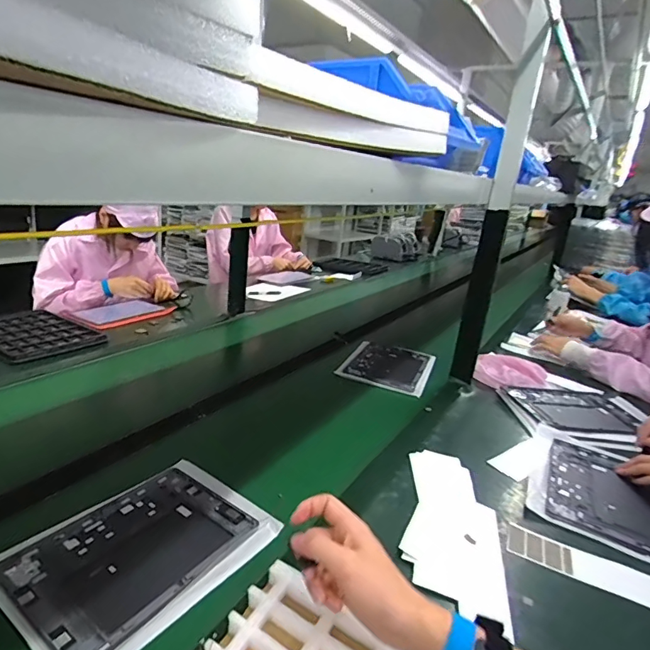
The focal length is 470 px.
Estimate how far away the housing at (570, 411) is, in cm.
101.5
